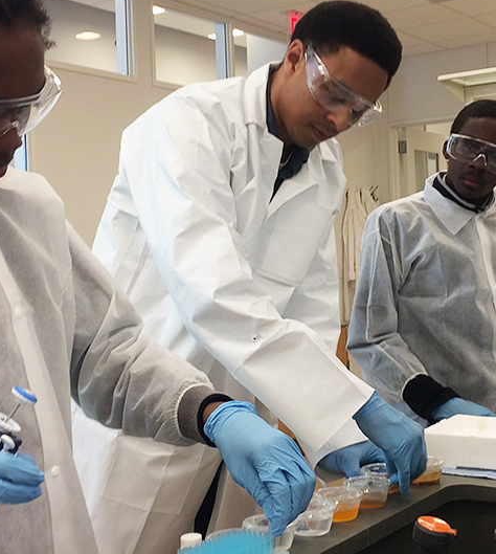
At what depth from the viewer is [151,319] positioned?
169 cm

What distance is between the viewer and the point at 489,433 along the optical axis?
61.4 inches

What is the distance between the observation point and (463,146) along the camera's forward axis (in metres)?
2.33

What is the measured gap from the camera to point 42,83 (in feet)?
3.32

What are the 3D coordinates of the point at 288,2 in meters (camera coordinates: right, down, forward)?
(0.26, -1.72, 5.54)

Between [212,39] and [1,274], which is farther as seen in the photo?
[212,39]

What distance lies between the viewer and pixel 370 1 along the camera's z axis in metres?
5.45

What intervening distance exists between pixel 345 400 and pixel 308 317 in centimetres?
44

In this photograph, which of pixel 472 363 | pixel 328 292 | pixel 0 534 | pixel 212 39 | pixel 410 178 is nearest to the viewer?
pixel 0 534

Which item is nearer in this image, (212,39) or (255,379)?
(255,379)

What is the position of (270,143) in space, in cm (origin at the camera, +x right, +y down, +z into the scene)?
(4, -26, 171)

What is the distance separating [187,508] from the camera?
1638 millimetres

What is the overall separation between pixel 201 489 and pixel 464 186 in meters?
1.20

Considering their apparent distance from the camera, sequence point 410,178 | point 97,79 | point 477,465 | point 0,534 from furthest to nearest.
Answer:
point 410,178 → point 97,79 → point 477,465 → point 0,534

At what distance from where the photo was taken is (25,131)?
1.07 m

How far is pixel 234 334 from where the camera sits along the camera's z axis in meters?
1.43

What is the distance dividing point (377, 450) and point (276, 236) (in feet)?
1.75

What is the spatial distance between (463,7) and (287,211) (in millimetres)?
4338

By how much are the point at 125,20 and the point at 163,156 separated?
13.0ft

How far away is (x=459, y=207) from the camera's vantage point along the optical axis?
7.90 ft

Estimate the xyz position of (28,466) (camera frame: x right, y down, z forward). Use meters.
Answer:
(-0.22, 0.19, 0.87)

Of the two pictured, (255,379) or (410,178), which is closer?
(255,379)

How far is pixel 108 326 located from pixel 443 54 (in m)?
6.13
